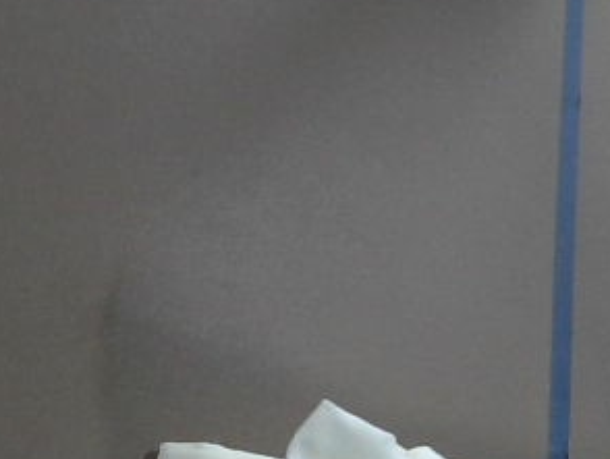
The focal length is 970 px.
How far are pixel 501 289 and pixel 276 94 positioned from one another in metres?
0.107

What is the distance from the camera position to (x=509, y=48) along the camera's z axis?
0.396 meters

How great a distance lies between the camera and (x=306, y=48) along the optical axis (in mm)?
338

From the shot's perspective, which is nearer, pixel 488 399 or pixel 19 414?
pixel 19 414

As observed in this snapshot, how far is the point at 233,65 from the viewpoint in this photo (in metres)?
0.319

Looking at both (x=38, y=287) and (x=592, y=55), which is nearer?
(x=38, y=287)

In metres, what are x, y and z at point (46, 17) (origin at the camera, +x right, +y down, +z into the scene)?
(-0.076, -0.062, 0.287)

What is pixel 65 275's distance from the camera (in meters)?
0.263

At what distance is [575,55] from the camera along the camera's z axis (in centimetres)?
41.7

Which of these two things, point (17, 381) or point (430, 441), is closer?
point (17, 381)

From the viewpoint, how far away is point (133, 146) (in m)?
0.289

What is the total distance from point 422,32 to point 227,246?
0.420 ft

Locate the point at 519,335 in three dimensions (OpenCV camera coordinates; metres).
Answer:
(0.076, 0.038, 0.351)

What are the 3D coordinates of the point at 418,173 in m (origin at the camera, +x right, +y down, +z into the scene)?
(0.039, -0.019, 0.348)

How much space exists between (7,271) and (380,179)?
0.137 m

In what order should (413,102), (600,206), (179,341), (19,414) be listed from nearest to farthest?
(19,414), (179,341), (413,102), (600,206)

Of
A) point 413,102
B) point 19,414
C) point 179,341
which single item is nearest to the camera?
point 19,414

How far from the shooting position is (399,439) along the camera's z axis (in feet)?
1.002

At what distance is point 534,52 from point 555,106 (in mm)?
23

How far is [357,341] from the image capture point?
12.21 inches

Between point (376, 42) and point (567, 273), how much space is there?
11.3 cm

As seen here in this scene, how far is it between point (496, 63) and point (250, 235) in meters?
0.142

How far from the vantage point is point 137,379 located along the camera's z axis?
0.869 ft
